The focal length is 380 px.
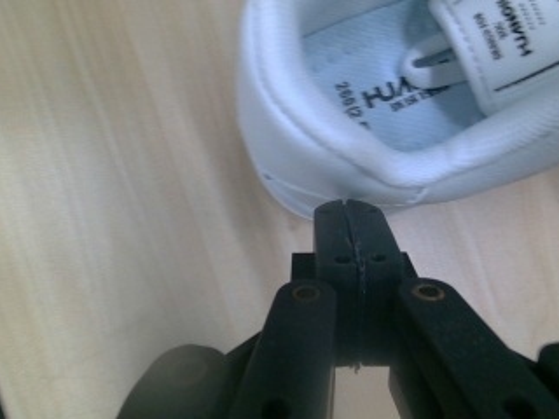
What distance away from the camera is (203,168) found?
18.1 cm

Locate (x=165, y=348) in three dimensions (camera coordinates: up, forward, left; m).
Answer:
(-0.064, 0.180, 0.052)

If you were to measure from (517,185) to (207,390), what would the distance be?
18.2 centimetres

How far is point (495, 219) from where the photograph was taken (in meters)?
0.177

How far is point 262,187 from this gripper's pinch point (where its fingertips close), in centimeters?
7.6

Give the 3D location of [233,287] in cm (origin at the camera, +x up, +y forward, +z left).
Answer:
(-3.6, 18.0, 2.1)

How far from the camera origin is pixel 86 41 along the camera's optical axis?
0.604ft

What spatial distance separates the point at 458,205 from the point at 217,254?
0.118m

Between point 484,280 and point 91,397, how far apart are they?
193mm

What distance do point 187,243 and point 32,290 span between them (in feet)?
0.241

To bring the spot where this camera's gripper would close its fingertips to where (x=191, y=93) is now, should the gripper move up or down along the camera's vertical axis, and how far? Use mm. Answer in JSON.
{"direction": "up", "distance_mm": 63}

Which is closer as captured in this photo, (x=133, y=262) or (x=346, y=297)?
(x=346, y=297)

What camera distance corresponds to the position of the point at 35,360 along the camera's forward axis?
0.181 metres

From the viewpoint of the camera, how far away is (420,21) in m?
0.159

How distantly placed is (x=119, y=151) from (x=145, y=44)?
0.052 meters

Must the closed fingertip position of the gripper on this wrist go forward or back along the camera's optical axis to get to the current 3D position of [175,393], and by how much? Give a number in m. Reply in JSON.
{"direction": "back", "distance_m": 0.058}

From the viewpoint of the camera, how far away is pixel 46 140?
18.3 centimetres

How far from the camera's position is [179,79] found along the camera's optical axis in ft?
0.599

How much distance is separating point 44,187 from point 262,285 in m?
0.110

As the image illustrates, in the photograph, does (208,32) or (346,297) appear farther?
(208,32)

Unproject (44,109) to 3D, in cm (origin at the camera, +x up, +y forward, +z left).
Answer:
(4.6, 18.4, 10.8)

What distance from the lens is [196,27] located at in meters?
0.183

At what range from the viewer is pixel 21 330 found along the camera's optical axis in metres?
0.182

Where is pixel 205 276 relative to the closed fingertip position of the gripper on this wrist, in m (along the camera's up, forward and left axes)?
(-0.023, 0.069, 0.053)

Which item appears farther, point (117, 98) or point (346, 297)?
point (117, 98)
